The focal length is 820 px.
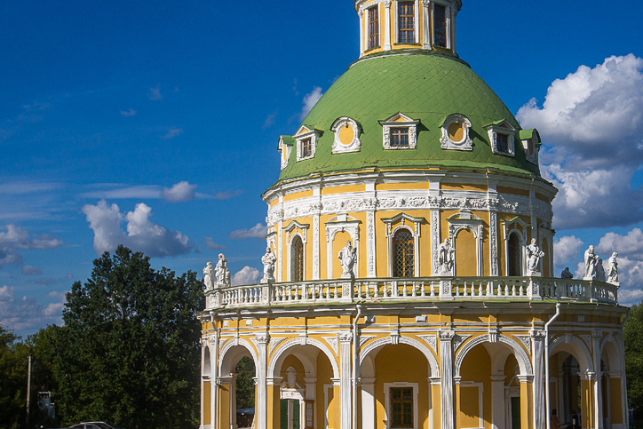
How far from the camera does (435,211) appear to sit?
106 feet

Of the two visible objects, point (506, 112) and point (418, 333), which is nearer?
point (418, 333)

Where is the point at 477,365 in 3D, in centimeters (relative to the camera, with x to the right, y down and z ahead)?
(584, 566, 3044)

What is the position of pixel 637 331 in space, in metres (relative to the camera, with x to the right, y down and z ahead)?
(25.24, 9.40, 63.78)

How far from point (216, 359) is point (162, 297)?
19893mm

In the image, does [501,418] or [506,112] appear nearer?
[501,418]

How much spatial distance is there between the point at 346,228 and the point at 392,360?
5718mm

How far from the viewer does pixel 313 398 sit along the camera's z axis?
108 feet

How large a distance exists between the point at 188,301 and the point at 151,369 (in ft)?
17.8

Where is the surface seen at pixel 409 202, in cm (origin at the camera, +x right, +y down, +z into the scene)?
(351, -49, 3240)

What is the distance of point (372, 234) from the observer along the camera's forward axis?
3271cm

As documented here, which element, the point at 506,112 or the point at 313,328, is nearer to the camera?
the point at 313,328

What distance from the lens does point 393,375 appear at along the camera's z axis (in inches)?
1205

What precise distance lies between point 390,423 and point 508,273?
7828mm

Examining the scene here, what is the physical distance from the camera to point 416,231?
106 ft

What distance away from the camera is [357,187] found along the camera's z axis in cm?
3308

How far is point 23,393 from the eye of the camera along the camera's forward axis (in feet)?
185

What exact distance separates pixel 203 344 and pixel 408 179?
11407 mm

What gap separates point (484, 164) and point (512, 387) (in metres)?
8.95

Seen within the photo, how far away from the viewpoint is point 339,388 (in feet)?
95.3

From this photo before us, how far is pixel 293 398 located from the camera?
33.4 metres
